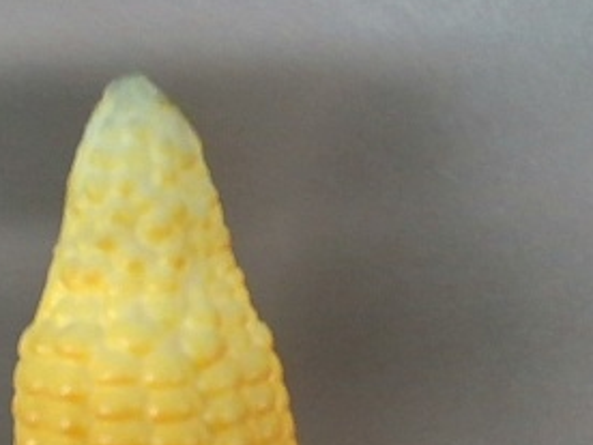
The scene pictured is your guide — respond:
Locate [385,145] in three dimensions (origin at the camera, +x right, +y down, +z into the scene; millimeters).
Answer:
(17, -14, 162)

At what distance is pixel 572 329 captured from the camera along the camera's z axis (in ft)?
0.56

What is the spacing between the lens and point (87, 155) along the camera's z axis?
4.51 inches

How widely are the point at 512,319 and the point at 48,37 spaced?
10.6 cm

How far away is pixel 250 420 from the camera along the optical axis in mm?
112

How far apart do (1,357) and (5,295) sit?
1.4 centimetres

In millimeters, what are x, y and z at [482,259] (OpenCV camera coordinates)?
(36, 7, 166)

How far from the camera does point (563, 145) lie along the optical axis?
6.36 inches

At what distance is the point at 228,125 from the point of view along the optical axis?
162 millimetres

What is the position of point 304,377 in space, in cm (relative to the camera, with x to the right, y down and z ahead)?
(0.2, 3.2, 17.3)

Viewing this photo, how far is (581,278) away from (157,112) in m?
0.10

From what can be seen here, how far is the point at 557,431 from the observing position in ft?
0.57

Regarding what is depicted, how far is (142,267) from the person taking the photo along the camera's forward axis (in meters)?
0.11

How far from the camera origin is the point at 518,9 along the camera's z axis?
6.16 inches

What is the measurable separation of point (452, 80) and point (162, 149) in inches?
2.69

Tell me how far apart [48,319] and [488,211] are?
90mm

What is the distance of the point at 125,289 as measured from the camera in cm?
10.9

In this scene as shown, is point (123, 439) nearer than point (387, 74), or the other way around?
point (123, 439)

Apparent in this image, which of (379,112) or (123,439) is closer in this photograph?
(123,439)
